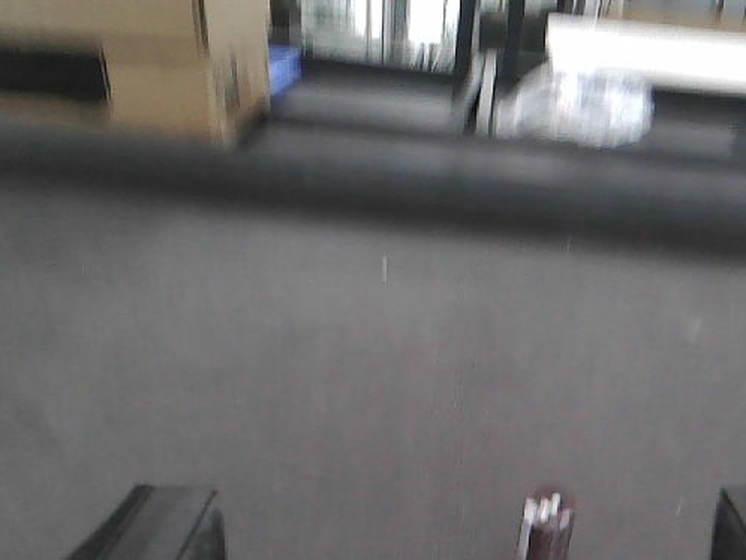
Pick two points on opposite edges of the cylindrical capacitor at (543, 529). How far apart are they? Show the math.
Physical size: about 3.0 cm
Endpoints: (522, 526), (569, 534)
Size in the image = sqrt((569 - 522)^2 + (534 - 526)^2) = 48 px
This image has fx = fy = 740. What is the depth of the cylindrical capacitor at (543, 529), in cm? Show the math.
Distance from the camera = focal length * physical size / size in the image = 740 * 3.0 / 48 = 46.2 cm
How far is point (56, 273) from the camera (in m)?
0.689
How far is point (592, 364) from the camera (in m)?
0.645
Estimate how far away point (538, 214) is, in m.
0.829
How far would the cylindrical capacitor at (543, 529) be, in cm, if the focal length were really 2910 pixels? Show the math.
Distance from the camera = focal length * physical size / size in the image = 2910 * 3.0 / 48 = 181.9 cm
